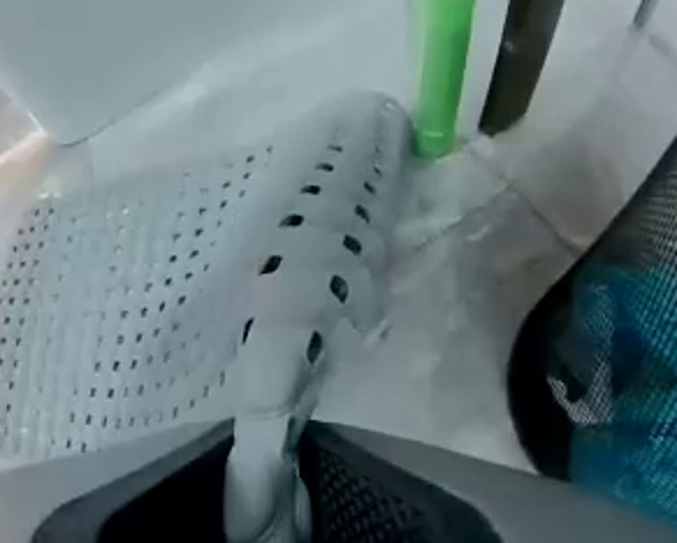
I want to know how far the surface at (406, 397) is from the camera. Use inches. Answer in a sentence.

In this image, the depth of the surface at (406, 397) is roughly 10.6 in.

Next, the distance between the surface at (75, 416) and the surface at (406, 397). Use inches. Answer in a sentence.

As the crow flies, the surface at (75, 416) to the surface at (406, 397) is 12.6 in.

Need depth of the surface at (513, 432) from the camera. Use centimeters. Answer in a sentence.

In this image, the depth of the surface at (513, 432) is roughly 25.5 cm.

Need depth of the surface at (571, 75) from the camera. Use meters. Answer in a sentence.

The depth of the surface at (571, 75) is 0.381 m.

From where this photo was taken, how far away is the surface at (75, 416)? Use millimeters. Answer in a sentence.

The surface at (75, 416) is at a depth of 279 mm.

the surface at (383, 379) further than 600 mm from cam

no

